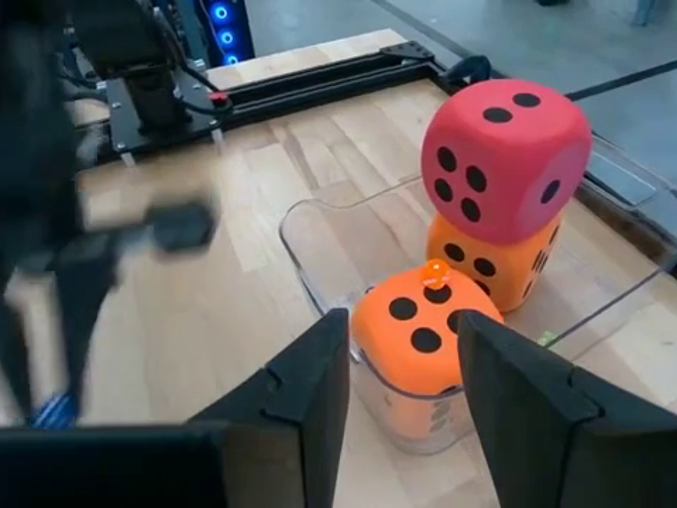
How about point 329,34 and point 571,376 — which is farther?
point 329,34

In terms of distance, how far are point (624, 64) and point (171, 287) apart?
283.9 cm

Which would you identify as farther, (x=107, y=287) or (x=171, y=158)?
(x=171, y=158)

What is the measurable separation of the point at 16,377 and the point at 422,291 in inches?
8.19

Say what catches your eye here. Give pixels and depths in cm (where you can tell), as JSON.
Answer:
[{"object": "orange die", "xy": [494, 261], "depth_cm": 31.3}, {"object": "tiny orange bead", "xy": [436, 271]}]

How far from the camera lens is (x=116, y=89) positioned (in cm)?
63.9

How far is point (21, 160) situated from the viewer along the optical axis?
19.3 cm

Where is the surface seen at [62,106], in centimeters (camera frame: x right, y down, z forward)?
(-11.9, -6.4, 20.5)

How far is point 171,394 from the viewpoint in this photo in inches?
13.65

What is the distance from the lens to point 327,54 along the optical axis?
2.346 feet

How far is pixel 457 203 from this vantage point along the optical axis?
29.6cm

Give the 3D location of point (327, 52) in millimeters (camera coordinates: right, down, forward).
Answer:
(-16, -316, 720)

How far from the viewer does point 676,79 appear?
7.408ft

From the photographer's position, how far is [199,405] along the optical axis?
338 mm

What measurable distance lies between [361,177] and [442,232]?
192mm

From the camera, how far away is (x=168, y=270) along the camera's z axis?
43.4 centimetres

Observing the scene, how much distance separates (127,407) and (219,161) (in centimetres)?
30.1

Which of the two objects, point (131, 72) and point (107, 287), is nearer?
point (107, 287)
